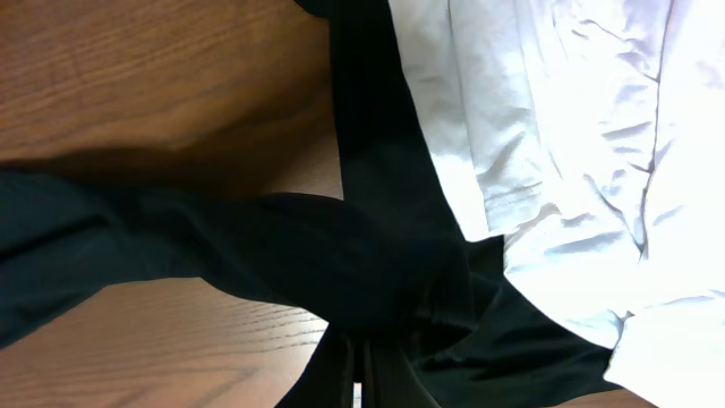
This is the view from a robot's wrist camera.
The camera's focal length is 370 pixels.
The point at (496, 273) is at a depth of 0.271 m.
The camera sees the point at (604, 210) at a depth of 0.246 m.
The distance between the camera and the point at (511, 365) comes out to 0.288 m.
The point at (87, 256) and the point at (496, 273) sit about 0.324 m from each other.
